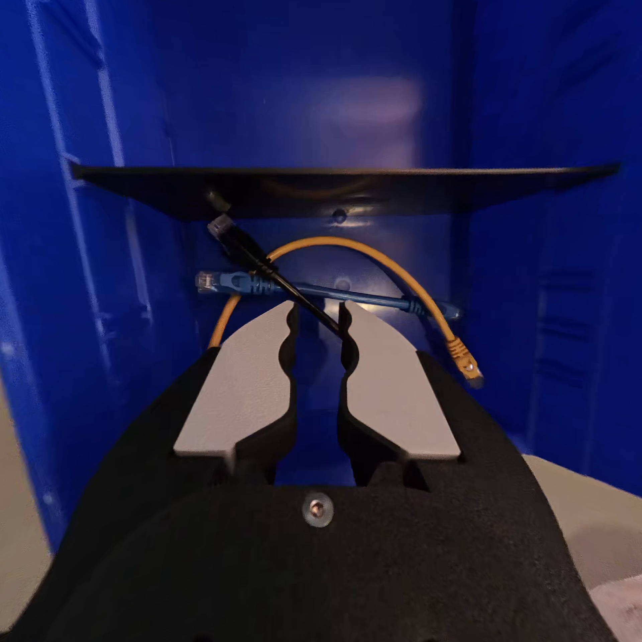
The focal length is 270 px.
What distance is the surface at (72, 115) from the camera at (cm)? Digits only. 8.1
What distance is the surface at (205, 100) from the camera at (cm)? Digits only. 14.5
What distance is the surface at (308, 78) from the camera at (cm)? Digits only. 15.2
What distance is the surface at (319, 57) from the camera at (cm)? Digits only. 15.2
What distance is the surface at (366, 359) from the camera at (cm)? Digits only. 9.1
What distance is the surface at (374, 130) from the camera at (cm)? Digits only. 16.4
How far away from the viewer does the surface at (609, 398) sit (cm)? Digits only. 12.2
